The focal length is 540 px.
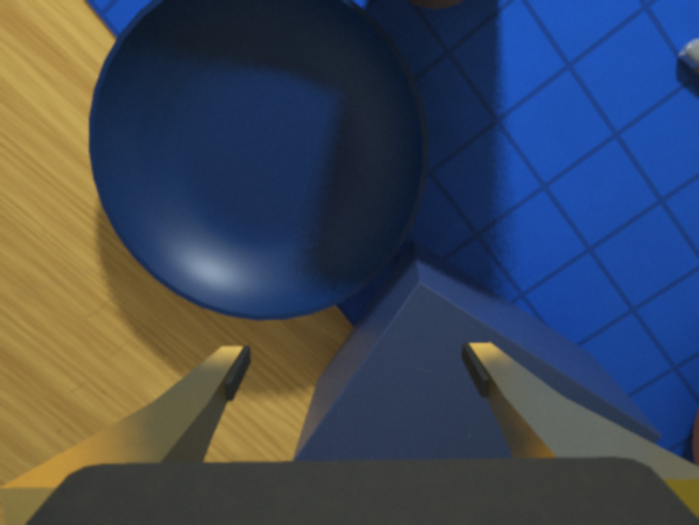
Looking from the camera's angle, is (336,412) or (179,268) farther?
(179,268)

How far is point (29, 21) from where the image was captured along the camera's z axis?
0.288 meters

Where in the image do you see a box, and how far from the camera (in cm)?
(425, 376), 22.5 cm

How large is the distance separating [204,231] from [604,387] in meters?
0.215

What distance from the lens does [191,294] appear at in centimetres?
28.3

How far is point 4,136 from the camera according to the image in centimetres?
30.4

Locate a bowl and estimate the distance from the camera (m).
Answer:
[258,151], 0.289 m

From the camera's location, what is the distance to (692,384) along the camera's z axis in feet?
0.997

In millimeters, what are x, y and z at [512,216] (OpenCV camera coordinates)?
(88, -25, 290)

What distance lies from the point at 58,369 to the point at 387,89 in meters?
0.263

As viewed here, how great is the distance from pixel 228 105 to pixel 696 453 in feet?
1.032

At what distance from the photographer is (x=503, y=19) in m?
0.267

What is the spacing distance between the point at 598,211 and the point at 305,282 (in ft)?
0.526

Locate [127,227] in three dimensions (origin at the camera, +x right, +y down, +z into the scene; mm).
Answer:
(-115, -18, 280)

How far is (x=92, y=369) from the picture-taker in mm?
336

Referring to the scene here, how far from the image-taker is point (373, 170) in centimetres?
28.1

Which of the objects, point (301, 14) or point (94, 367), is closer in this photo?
point (301, 14)

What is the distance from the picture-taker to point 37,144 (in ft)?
0.997

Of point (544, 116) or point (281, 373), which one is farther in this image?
point (281, 373)
